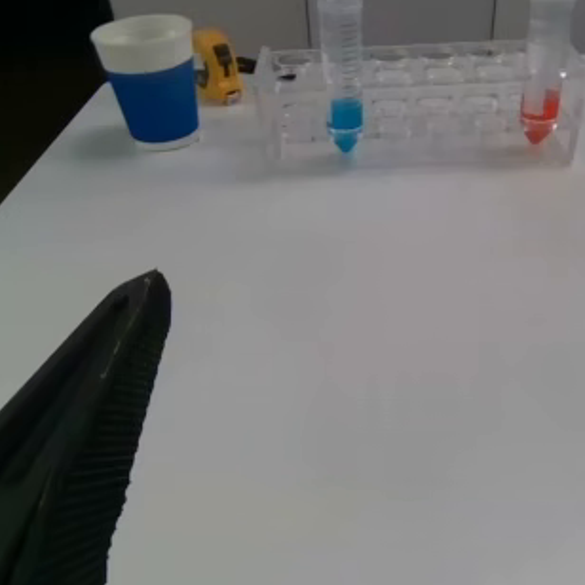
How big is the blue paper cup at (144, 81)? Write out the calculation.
Physical size ≈ 10.7 cm
Endpoints: (140, 16), (150, 148)
Size in the image = √((150 - 140)² + (148 - 16)²) = 132 px
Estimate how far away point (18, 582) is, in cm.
6.5
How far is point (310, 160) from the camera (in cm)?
48.6
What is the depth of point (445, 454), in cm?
27.3
